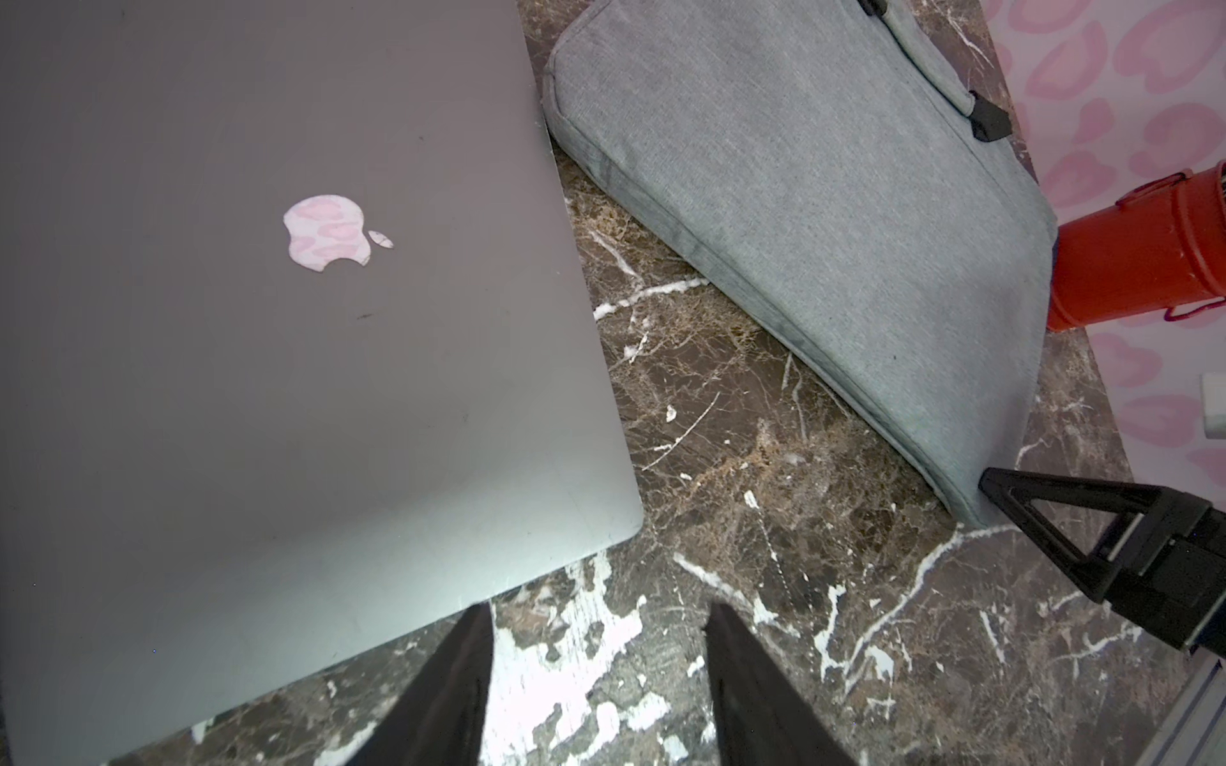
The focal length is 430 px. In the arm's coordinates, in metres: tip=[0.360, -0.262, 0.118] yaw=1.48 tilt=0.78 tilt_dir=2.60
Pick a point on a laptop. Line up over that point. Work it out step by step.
Laptop: at (265, 365)
Where the gripper would land: (510, 557)
Error right in the picture ≈ -0.094 m
Error up in the picture ≈ 0.069 m
Picture right, in the arm's axes = (cos(yaw), sin(yaw)) = (cos(1.48), sin(1.48)) = (0.091, 0.996)
Picture up, in the arm's axes = (-sin(yaw), cos(yaw)) = (-0.996, 0.091)
Move = error right × picture right + error up × picture up = -0.094 × (0.091, 0.996) + 0.069 × (-0.996, 0.091) = (-0.077, -0.087) m
New position = tip + move = (0.360, -0.262) + (-0.077, -0.087) = (0.283, -0.349) m
Length of the move = √((-0.077)² + (-0.087)²) = 0.116 m
Already lined up (within 0.02 m)? 0.116 ≥ 0.02, so no
